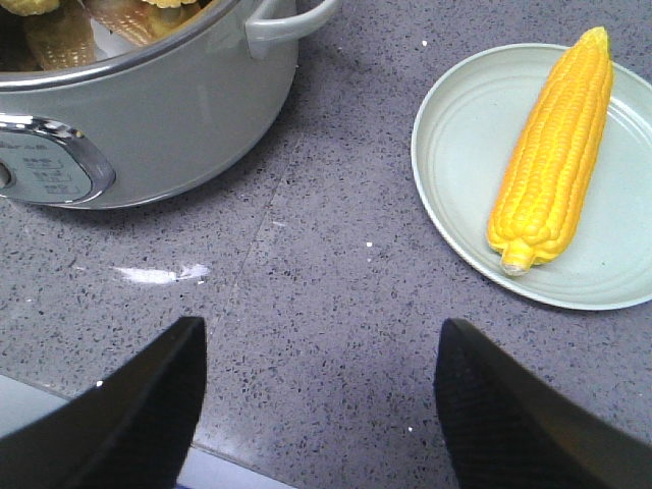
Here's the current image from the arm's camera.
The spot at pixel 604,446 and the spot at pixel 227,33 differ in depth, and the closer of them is the spot at pixel 604,446.
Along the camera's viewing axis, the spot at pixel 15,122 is 226 mm out.
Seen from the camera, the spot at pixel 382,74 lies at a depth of 393 mm.
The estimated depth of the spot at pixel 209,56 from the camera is 241 mm.
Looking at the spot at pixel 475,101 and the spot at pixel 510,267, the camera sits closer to the spot at pixel 510,267.
